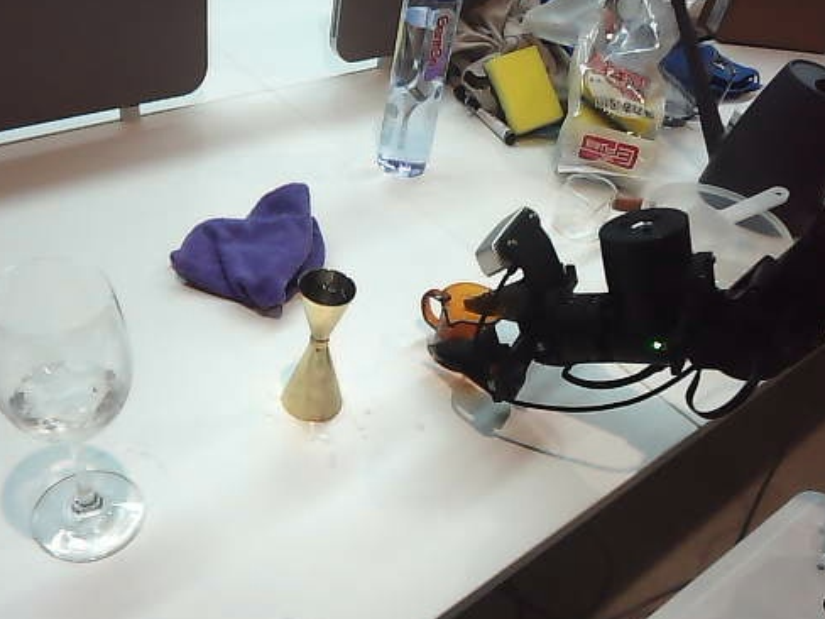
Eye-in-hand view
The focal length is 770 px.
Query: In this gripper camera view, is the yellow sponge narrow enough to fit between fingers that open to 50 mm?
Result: no
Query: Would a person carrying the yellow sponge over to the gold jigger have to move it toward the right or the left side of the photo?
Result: left
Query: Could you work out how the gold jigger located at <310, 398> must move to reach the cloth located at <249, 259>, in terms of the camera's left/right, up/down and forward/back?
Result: 65 mm to the left, then 127 mm up, then 98 mm forward
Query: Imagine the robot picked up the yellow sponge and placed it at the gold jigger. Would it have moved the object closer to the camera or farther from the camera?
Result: closer
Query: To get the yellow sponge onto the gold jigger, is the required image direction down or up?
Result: down
